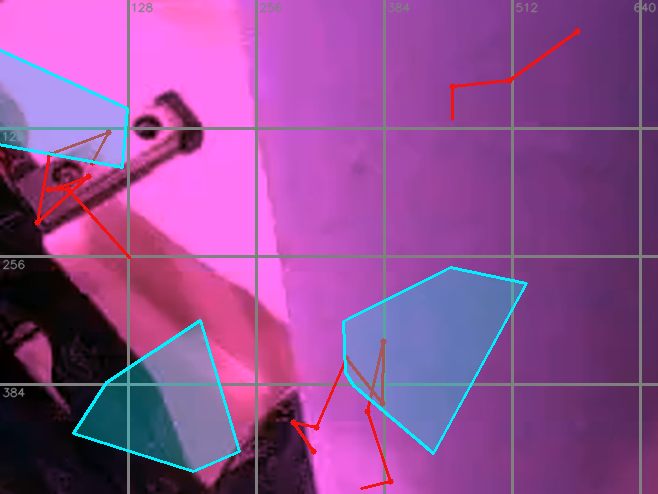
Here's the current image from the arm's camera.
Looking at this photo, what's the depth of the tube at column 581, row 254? 4.6 cm
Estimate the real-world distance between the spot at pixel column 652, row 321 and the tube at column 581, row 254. 0.6 cm
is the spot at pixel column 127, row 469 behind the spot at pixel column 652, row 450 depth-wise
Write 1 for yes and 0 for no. 1
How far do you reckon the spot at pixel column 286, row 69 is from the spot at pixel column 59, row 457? 20.0 cm
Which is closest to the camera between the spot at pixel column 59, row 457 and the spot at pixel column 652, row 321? the spot at pixel column 652, row 321
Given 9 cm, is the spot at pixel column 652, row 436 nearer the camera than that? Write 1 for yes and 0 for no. 1
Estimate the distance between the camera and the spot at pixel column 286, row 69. 5.1 cm
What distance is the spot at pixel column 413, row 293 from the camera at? 5.1 cm
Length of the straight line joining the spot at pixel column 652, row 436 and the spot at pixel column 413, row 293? 1.6 cm
